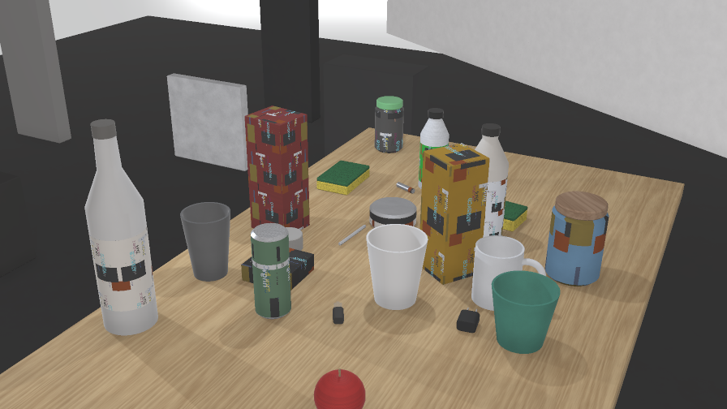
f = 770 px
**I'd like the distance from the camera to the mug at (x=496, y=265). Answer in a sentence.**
It's 111.3 centimeters away.

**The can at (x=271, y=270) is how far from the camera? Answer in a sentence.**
That's 108.1 centimeters.

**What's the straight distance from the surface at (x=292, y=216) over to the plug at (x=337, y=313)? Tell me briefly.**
Just about 28.2 centimeters.

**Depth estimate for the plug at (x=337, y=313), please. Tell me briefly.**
Roughly 111.4 centimeters from the viewpoint.

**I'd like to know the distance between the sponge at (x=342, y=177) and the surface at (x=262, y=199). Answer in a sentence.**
That's roughly 23.8 centimeters.

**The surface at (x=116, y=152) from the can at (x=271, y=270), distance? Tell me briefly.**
Estimated: 26.3 centimeters.

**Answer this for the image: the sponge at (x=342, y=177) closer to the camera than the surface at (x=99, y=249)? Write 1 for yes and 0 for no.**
0

